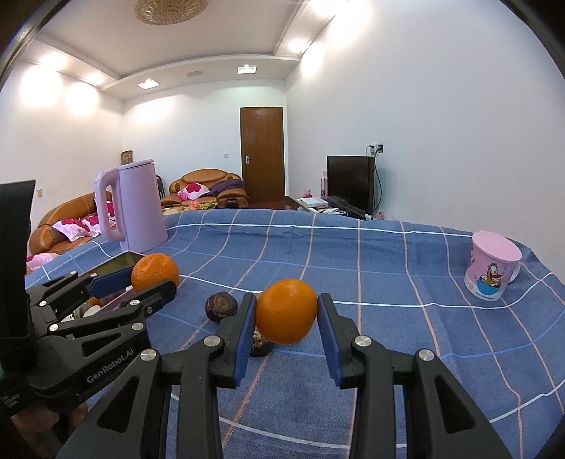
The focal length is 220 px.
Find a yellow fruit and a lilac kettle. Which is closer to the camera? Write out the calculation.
Yellow fruit: at (287, 308), depth ~ 10.8 cm
Lilac kettle: at (140, 230), depth ~ 43.1 cm
Comparison: 10.8 < 43.1
Closer: yellow fruit
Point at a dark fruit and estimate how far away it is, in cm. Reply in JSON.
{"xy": [220, 305], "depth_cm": 23.8}
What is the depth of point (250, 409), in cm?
13.7
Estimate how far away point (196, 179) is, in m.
3.58
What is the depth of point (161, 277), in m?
0.15
